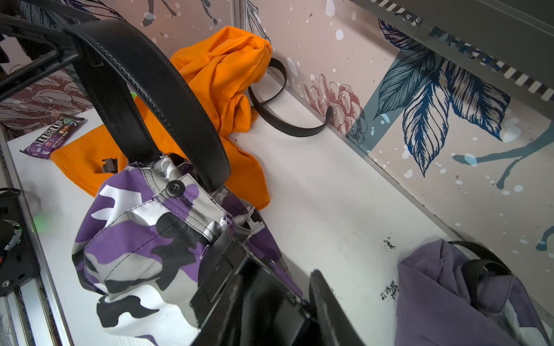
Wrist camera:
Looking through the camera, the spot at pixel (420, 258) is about 426 millimetres away.
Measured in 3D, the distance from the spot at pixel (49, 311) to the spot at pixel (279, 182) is 483 millimetres.
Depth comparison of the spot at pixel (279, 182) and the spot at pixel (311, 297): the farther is the spot at pixel (279, 182).
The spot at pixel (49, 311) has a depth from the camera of 339 millimetres.
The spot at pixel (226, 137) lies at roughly 539 millimetres from the camera.
